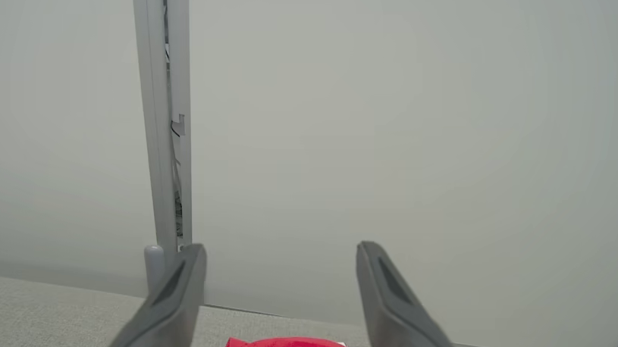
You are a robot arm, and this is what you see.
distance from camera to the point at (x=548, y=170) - 58.4 centimetres
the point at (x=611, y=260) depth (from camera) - 63.6 centimetres
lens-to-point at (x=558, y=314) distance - 69.5 centimetres
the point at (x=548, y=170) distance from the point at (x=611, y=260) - 21.5 centimetres
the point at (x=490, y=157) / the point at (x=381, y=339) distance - 56.5 centimetres
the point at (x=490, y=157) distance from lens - 58.3 centimetres
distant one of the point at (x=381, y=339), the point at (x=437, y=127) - the point at (x=437, y=127)
